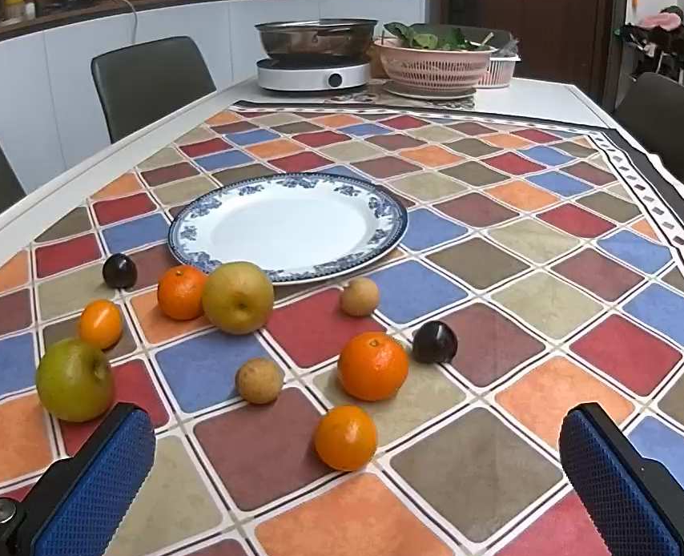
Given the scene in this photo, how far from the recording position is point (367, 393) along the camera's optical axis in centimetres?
26.5

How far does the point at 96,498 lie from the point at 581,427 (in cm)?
10.0

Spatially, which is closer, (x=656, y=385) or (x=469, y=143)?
(x=656, y=385)

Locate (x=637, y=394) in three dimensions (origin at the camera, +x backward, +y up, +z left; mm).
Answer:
(-264, -75, -184)

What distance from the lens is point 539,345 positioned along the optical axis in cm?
30.9

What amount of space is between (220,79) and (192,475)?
2059 millimetres

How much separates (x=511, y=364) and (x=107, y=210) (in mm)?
449

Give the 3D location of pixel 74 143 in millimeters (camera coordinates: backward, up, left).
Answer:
(-1216, 374, 762)

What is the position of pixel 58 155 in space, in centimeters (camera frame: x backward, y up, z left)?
(-116.7, 32.9, 78.0)

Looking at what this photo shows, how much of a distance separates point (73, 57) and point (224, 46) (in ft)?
3.178

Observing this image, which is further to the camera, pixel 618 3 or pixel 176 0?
pixel 618 3

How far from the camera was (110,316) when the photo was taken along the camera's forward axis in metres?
0.310

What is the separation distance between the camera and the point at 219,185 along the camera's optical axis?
1.820 ft

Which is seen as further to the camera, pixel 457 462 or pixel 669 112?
pixel 669 112

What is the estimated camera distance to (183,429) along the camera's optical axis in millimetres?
258

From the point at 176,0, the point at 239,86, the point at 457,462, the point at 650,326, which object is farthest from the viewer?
the point at 176,0

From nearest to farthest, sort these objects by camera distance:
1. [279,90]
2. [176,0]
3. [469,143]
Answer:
[469,143]
[279,90]
[176,0]

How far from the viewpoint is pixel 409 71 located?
86.6 cm

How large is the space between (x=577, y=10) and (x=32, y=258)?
2.559 m

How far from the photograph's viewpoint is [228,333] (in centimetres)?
32.9

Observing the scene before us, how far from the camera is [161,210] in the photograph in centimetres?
50.5

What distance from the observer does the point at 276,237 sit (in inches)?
17.21

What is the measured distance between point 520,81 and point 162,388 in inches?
46.97
